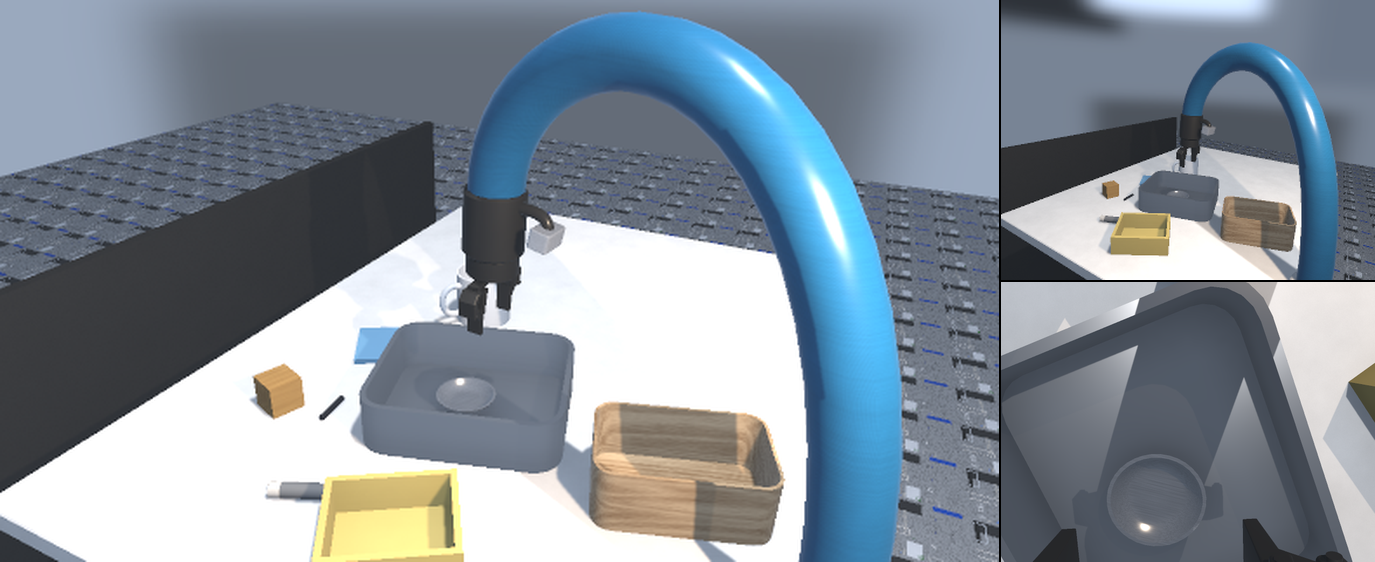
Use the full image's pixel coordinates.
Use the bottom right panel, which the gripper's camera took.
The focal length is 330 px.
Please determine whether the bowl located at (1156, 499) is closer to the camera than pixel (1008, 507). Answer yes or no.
No.
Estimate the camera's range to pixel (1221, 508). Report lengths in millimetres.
About 285 mm.
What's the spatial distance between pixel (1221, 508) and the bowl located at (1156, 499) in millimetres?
About 56 mm.
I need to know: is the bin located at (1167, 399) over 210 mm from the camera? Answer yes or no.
Yes.
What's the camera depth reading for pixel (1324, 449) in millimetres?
About 280 mm.
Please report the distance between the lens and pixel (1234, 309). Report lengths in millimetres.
About 227 mm.
